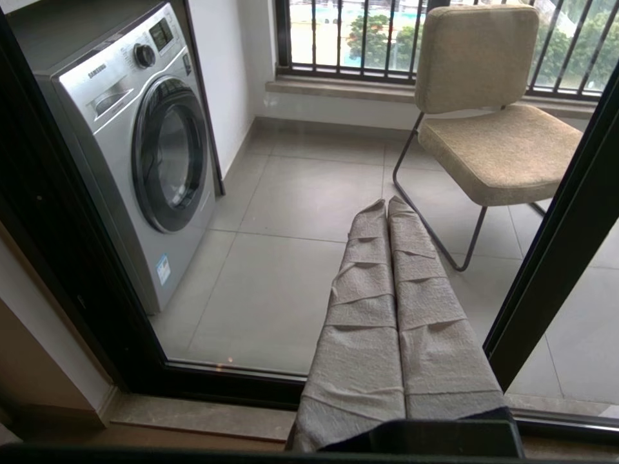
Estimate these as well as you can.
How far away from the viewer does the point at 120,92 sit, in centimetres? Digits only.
106.1
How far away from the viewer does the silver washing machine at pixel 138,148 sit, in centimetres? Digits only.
112.3
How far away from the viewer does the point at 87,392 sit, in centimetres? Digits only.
114.5
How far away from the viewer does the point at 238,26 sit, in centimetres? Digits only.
190.3
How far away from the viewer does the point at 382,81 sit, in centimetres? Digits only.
202.6
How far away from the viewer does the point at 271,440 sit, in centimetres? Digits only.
108.4
